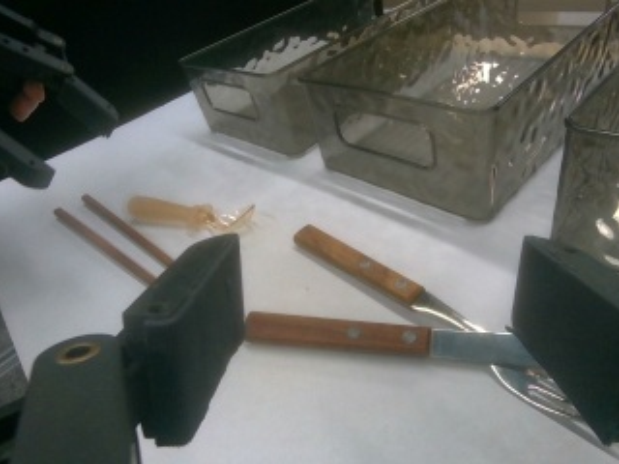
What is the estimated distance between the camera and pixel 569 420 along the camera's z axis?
159 mm

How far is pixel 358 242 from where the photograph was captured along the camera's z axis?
0.270 m

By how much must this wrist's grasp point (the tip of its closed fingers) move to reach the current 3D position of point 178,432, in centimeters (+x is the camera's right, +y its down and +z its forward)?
(-3.9, 2.8, -3.8)

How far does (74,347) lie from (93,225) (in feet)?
1.106

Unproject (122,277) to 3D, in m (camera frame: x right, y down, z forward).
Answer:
(-0.131, 0.032, 0.306)

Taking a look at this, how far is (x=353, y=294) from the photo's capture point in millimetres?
239

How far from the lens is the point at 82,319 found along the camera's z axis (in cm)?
28.0

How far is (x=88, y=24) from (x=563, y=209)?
0.976 m

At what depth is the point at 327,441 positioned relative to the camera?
0.179m

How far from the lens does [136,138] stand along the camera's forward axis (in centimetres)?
50.2

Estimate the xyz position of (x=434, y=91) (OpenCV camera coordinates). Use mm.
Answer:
(123, -138, 406)

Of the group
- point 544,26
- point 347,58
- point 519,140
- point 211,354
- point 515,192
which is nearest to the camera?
point 211,354

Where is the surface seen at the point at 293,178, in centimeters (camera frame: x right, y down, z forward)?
(-1.3, -4.4, 35.1)

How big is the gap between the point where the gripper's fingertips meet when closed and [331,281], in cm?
14.1

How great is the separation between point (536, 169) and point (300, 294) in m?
0.180

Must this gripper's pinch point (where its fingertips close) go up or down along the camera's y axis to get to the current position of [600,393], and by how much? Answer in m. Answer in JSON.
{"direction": "down", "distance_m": 0.022}

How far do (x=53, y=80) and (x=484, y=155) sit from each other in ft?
0.934

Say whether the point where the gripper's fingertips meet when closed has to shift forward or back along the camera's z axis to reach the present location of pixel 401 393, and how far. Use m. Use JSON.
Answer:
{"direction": "forward", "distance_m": 0.076}

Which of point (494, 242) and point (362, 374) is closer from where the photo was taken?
point (362, 374)

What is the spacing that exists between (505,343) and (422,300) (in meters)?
0.048

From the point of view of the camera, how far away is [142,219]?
0.357m

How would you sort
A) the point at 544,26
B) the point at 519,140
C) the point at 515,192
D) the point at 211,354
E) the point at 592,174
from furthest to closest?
the point at 544,26 → the point at 515,192 → the point at 519,140 → the point at 592,174 → the point at 211,354

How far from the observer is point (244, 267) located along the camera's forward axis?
0.921 ft

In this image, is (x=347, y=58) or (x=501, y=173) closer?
(x=501, y=173)

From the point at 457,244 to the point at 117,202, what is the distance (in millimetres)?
303

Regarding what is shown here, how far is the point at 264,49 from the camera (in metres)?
0.484

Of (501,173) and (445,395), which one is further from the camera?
(501,173)
